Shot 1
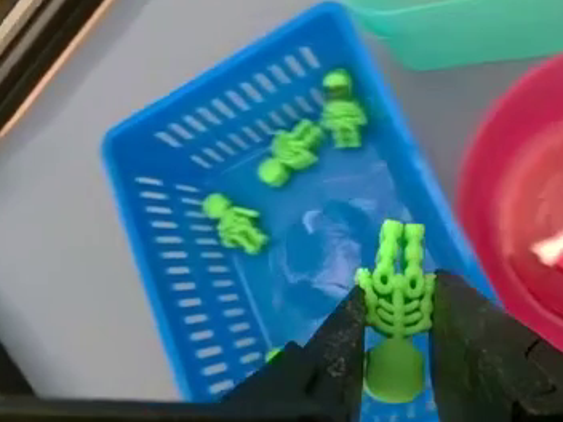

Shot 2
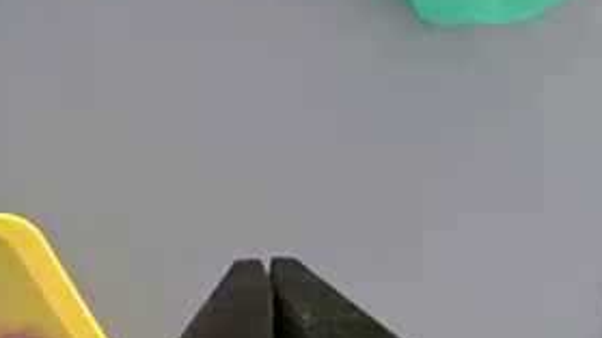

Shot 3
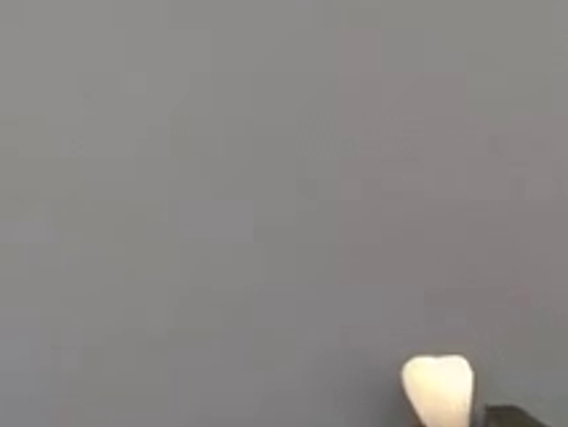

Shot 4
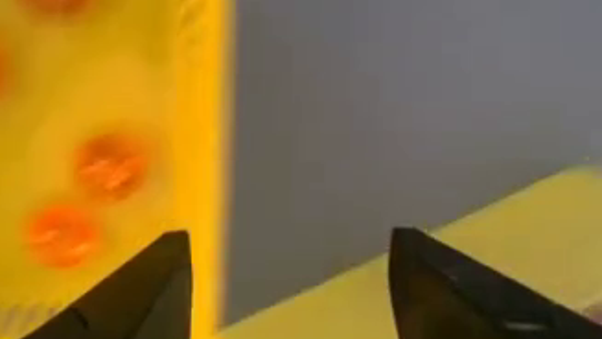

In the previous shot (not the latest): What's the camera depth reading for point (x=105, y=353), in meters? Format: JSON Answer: {"answer_m": 0.109}
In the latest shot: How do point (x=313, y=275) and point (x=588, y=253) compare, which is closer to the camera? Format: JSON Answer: {"answer": "point (x=588, y=253)"}
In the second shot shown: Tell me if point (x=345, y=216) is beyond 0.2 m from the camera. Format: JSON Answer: {"answer": true}
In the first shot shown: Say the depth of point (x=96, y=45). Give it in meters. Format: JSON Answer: {"answer_m": 0.302}
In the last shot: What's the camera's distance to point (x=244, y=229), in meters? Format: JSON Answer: {"answer_m": 0.212}
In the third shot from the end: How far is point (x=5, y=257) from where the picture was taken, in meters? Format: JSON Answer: {"answer_m": 0.293}
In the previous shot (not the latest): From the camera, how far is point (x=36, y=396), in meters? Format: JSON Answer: {"answer_m": 0.108}
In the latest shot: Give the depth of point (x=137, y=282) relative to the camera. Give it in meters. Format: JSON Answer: {"answer_m": 0.081}
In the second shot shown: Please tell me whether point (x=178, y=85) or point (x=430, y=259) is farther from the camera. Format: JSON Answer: {"answer": "point (x=430, y=259)"}
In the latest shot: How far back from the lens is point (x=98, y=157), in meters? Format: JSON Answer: {"answer_m": 0.191}
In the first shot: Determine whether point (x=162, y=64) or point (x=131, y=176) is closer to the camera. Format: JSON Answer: {"answer": "point (x=131, y=176)"}
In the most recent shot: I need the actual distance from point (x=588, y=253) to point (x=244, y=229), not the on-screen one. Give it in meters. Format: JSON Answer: {"answer_m": 0.107}
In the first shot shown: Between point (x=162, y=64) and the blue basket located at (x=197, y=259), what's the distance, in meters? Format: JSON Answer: {"answer_m": 0.116}
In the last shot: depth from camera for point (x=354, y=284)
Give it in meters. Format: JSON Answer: {"answer_m": 0.216}
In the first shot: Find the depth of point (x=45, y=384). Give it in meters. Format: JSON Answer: {"answer_m": 0.280}
